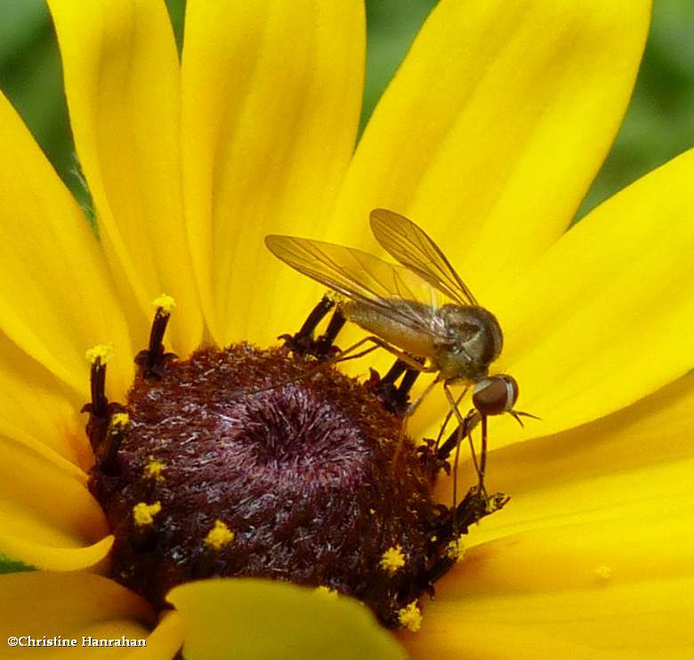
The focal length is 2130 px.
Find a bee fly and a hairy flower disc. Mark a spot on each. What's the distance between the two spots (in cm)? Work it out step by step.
Bee fly: at (412, 313), depth ~ 8.4 cm
Hairy flower disc: at (269, 483), depth ~ 7.7 cm
Gap across the image ~ 0.8 cm
Depth gap = 8.4 - 7.7 = 0.7 cm
Distance = sqrt(gap across the image**2 + depth gap**2) = sqrt(0.8**2 + 0.7**2) = 1.1 cm
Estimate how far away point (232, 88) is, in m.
0.085
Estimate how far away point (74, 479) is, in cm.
7.6
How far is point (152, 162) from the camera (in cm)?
8.4
